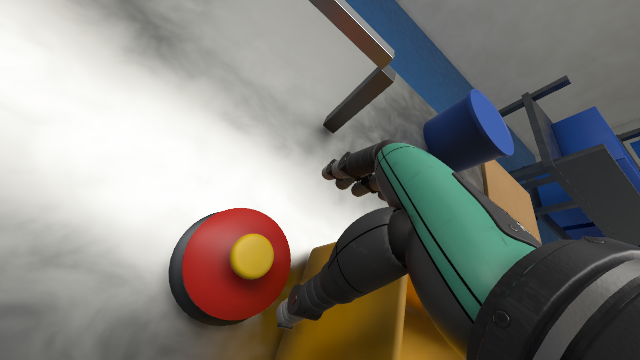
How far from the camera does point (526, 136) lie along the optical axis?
4.427 m

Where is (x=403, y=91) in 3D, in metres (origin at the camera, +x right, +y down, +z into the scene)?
(0.209, -0.222, 0.613)

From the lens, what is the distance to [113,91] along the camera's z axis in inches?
9.77

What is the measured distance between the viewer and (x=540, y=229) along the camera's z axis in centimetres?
335.9

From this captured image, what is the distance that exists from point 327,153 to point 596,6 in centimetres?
463.0

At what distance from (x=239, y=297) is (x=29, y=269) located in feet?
0.488

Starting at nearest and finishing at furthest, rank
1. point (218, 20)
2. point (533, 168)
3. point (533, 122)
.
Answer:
1. point (218, 20)
2. point (533, 168)
3. point (533, 122)

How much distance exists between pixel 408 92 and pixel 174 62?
0.527 m

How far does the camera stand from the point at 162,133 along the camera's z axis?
26.0 cm

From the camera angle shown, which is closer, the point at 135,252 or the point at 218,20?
the point at 135,252

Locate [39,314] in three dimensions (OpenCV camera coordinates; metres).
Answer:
(-0.196, 0.094, 0.171)

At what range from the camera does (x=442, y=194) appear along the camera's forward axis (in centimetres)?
8.9

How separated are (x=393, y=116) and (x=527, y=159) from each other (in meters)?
5.121

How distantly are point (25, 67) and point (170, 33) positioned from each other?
0.145 meters

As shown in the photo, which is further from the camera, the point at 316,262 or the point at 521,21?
the point at 521,21

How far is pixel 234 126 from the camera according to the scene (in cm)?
31.1

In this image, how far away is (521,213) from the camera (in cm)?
72.7

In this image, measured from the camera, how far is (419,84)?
9.376 feet

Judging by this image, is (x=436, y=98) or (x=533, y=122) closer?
(x=533, y=122)

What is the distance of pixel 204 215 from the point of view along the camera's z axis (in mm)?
253

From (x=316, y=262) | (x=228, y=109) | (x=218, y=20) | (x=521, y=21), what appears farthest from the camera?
(x=521, y=21)

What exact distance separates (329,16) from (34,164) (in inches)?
12.03

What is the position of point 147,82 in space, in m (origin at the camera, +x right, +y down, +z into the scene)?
(-0.191, -0.108, 0.270)
